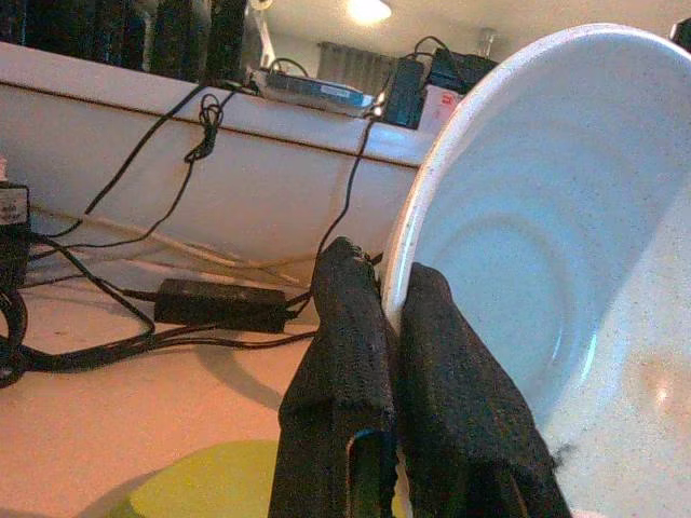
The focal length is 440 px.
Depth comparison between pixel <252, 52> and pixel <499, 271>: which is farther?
pixel <252, 52>
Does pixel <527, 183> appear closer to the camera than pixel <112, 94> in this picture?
yes
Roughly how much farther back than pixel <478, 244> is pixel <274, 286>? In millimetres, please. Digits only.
358
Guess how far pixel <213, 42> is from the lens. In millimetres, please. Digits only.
492
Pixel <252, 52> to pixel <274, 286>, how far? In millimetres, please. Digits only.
295
